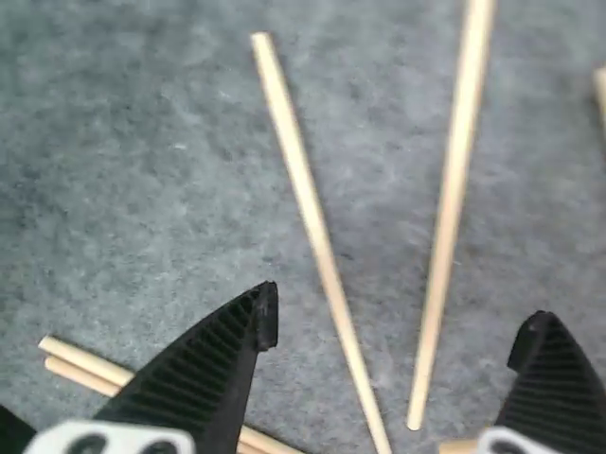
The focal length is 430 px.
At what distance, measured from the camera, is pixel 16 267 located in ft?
0.477

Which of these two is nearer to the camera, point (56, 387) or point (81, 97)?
point (81, 97)

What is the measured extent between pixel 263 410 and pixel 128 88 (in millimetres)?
128

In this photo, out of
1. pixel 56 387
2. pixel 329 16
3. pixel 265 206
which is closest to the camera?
pixel 329 16

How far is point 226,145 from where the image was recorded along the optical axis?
0.130m

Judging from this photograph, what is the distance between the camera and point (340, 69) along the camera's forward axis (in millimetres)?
123

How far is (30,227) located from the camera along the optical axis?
14.0cm

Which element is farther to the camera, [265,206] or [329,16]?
[265,206]

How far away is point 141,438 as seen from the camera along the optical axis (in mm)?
71

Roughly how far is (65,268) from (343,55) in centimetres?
11.4

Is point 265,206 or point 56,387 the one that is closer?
point 265,206

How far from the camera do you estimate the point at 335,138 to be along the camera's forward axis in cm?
13.0

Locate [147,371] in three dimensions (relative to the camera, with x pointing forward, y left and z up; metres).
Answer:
(0.090, 0.035, -0.030)

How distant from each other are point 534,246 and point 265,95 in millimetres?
101

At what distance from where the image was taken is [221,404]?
3.36 inches

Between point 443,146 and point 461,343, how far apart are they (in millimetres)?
75

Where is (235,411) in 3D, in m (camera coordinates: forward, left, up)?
(0.093, 0.017, -0.040)

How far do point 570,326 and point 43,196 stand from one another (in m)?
0.187

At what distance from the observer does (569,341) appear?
9.8 cm

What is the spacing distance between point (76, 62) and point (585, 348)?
198mm

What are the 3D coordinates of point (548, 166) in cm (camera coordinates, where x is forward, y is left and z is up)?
(13.4, -7.4, 1.9)

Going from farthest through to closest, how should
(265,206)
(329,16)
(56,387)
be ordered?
(56,387) → (265,206) → (329,16)

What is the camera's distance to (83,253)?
0.144m
